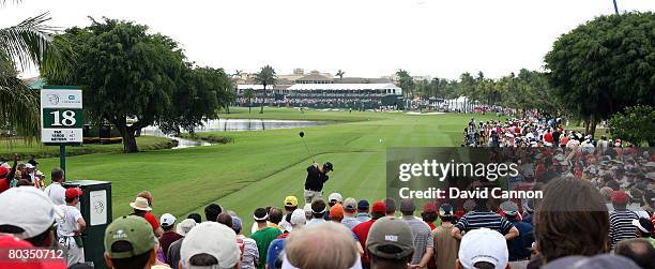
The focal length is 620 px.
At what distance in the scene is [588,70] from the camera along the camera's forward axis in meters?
47.0

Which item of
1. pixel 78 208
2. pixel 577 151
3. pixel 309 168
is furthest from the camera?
pixel 577 151

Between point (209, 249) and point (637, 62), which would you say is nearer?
point (209, 249)

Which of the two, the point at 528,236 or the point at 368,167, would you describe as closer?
the point at 528,236

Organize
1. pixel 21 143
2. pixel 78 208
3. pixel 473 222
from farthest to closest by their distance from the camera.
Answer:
pixel 21 143 > pixel 78 208 > pixel 473 222

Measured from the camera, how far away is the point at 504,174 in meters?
9.82

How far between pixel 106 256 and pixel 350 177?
2062cm

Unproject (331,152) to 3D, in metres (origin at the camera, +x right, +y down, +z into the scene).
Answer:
(0.22, 1.06, 36.12)

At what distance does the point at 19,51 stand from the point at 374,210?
8486 mm

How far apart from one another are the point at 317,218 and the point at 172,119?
4403 centimetres

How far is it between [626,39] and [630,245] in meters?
46.0

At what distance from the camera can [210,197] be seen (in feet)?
65.2

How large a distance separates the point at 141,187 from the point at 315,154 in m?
12.3

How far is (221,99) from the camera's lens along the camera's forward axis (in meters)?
52.9

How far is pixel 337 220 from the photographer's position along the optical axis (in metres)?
8.37

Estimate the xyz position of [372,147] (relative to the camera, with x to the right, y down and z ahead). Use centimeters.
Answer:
(295, 83, 4038)

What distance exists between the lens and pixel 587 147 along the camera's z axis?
817 inches

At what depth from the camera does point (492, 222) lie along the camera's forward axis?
7.53m

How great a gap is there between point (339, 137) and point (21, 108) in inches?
1488

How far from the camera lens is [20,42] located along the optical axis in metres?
12.6

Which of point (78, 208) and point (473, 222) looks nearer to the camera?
point (473, 222)

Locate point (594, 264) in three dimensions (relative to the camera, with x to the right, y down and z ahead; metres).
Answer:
(0.83, 0.40, 1.93)

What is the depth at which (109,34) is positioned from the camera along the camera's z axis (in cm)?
4462
